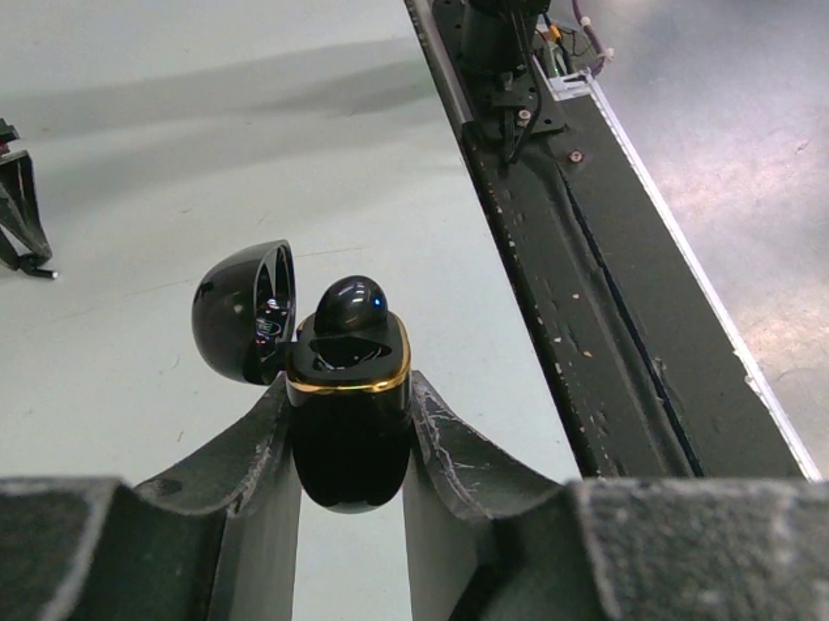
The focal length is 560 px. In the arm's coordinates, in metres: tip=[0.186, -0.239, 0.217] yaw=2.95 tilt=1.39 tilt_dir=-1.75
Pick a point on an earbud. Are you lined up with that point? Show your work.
Earbud: at (353, 307)
Spot straight below the gripper: (356, 385)
Gap right in the image ≈ 0.003 m
Gap up in the image ≈ -0.007 m, after correcting for the viewing angle (in raw pixels, the point is above the landing spot)
Image right, in the arm's axes = (cos(yaw), sin(yaw)) = (cos(2.95), sin(2.95)) = (-0.982, 0.190)
Image up, in the arm's axes = (-sin(yaw), cos(yaw)) = (-0.190, -0.982)
Move = gap right · image right + gap up · image up = 0.003 · (-0.982, 0.190) + (-0.007) · (-0.190, -0.982) = (-0.002, 0.007) m
Goal = tip + move = (0.186, -0.239) + (-0.002, 0.007) = (0.184, -0.232) m
Length of the move = √((-0.002)² + 0.007²) = 0.007 m
Lined up (within 0.02 m)? 0.007 < 0.02, so yes
